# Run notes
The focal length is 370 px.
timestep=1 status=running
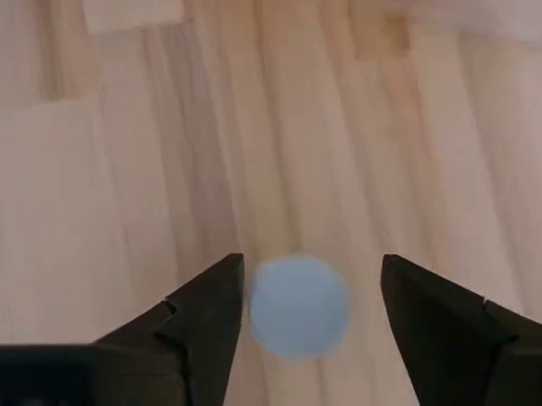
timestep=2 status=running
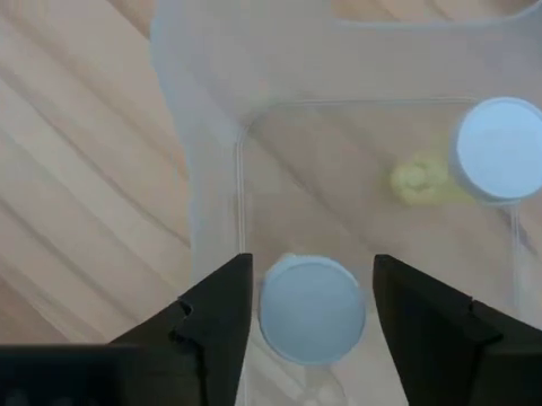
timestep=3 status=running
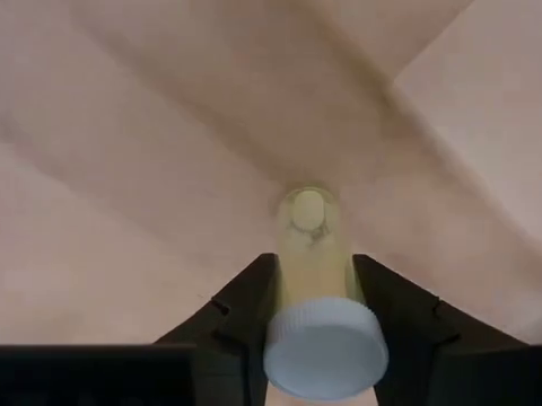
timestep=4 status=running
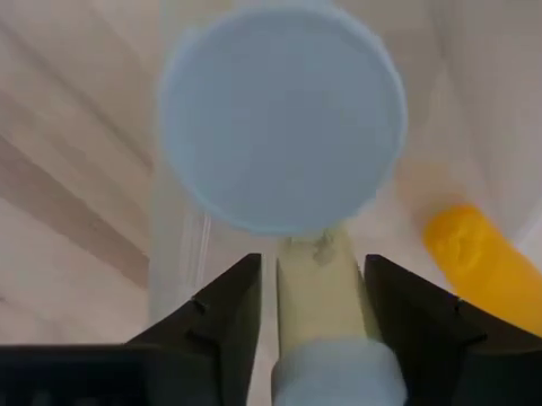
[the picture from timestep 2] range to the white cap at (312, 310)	8.9 cm
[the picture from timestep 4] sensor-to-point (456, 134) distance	11.3 cm
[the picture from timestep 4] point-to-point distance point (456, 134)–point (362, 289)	6.2 cm
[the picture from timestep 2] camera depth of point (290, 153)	15.9 cm
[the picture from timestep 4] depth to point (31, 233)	12.5 cm
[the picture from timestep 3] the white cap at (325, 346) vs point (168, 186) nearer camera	The white cap at (325, 346)
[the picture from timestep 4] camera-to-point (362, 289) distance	8.8 cm
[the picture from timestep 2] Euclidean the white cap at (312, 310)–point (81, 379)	6.1 cm
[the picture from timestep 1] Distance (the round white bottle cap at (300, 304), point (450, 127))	11.7 cm
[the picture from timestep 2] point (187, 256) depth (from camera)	15.8 cm
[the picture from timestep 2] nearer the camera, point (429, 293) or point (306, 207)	Point (429, 293)
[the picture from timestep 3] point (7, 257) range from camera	14.4 cm
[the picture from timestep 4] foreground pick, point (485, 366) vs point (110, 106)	Point (485, 366)
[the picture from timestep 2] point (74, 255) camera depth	15.9 cm
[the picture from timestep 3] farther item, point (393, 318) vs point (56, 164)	Point (56, 164)
